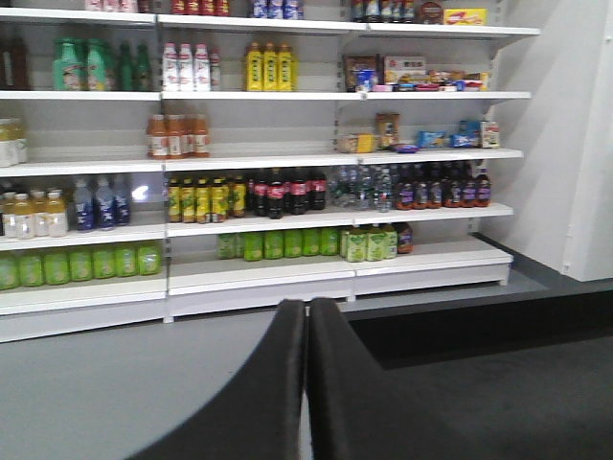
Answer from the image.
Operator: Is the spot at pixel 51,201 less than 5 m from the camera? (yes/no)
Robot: yes
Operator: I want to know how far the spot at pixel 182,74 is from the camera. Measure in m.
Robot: around 1.991 m
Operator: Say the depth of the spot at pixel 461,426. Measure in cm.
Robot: around 48.7 cm
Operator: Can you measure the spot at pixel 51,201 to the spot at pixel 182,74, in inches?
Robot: around 29.2 in
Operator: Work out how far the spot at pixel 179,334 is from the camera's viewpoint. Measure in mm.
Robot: around 2010 mm
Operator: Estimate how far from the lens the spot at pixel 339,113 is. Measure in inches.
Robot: around 96.8 in
